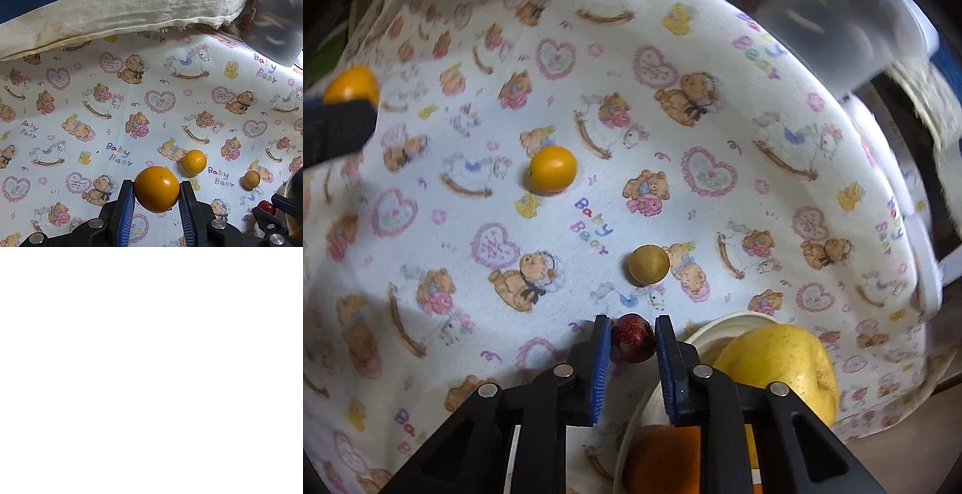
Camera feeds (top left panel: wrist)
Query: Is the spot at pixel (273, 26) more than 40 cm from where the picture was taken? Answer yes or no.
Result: no
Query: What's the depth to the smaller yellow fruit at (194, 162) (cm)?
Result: 22.3 cm
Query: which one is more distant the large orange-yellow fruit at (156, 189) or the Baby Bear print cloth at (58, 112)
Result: the Baby Bear print cloth
